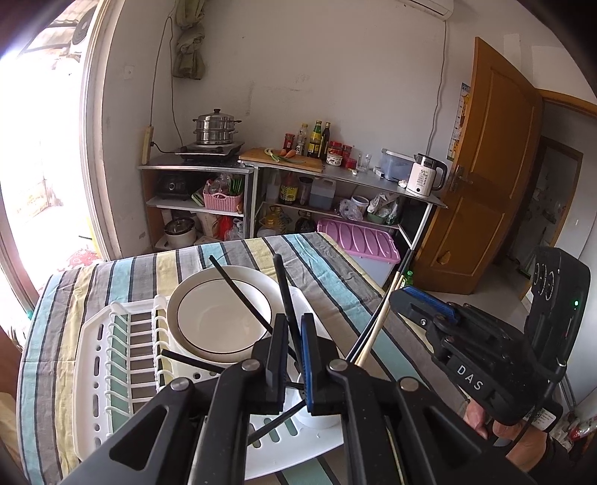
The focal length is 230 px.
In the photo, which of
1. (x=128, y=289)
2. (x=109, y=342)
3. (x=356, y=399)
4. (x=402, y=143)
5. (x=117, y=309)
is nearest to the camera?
(x=356, y=399)

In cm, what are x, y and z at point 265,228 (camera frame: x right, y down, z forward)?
(-20.0, -21.6, 148.6)

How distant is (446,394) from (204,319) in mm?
387

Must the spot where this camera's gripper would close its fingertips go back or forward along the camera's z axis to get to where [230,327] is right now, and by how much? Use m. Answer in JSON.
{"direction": "forward", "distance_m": 0.134}

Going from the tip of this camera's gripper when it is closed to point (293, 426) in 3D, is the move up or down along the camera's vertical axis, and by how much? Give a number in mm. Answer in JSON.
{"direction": "down", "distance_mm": 159}

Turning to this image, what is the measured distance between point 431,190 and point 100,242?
6.455 ft

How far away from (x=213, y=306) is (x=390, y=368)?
27.9cm

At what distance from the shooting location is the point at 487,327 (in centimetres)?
13.6

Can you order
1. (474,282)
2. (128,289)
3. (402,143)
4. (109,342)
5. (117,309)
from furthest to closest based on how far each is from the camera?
1. (474,282)
2. (402,143)
3. (128,289)
4. (117,309)
5. (109,342)

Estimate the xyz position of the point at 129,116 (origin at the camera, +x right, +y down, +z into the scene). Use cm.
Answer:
(-89.5, -78.2, 80.2)

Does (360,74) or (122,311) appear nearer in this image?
(122,311)

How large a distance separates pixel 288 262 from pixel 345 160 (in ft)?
3.76

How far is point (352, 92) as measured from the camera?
46.31 inches

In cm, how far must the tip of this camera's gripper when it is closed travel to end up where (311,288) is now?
30.7

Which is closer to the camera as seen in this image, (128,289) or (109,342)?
(109,342)

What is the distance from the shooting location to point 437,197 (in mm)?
1199

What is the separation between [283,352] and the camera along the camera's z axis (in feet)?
0.30

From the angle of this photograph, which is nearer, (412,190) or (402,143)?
(412,190)

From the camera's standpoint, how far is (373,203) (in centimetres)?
143.9

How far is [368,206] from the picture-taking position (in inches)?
59.19

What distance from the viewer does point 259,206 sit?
1.40 metres

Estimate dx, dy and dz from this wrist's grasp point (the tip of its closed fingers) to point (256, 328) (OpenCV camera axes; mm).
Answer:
(-46, 45, 133)

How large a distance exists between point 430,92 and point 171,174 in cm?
187.3

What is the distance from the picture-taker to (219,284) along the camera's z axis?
0.30 metres

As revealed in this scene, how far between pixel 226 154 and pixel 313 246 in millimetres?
840

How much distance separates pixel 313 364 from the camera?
0.266 ft

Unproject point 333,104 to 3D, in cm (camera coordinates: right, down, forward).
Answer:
(24.9, -103.3, 124.1)
